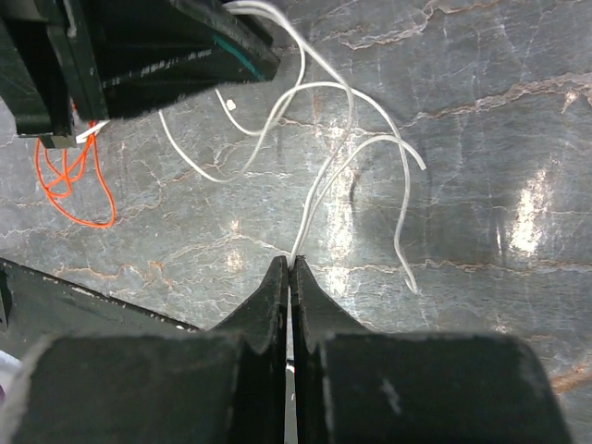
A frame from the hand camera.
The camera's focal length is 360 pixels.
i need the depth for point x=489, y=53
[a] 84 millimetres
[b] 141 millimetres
b
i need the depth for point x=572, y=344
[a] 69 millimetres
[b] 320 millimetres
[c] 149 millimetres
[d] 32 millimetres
c
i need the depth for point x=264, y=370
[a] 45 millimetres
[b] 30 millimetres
a
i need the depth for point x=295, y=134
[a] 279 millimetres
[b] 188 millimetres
b
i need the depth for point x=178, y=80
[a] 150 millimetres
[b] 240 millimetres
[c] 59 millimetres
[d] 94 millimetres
a
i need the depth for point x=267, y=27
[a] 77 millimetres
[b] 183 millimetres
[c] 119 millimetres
b
